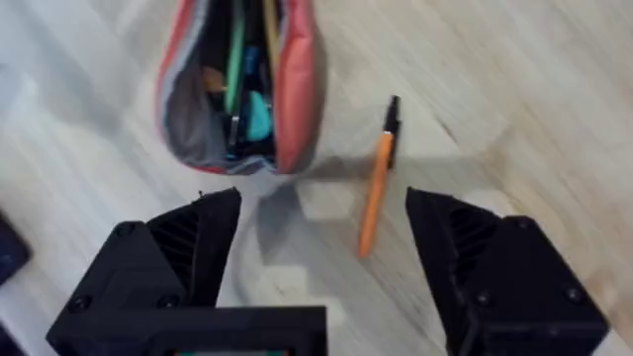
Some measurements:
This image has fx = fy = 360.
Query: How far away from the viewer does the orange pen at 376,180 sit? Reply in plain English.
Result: Its depth is about 31.9 cm.
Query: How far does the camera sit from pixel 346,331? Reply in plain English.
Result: 33.3 cm, roughly.
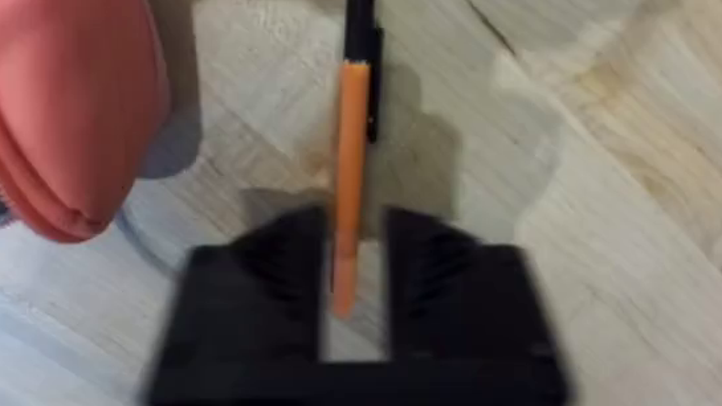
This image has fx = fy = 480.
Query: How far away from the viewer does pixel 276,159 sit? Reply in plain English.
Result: Its depth is about 19.6 cm.
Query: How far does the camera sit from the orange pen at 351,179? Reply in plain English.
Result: 19.2 cm, roughly.
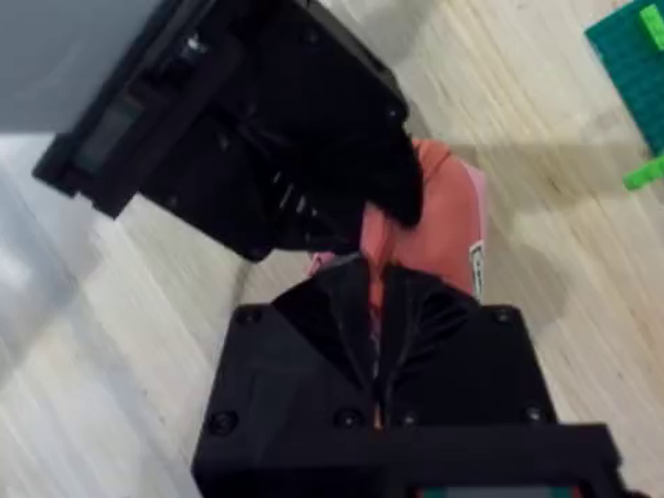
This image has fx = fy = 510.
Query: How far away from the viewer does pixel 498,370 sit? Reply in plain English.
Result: Its depth is about 14.2 cm.
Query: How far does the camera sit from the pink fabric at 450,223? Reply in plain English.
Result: 23.4 cm, roughly.
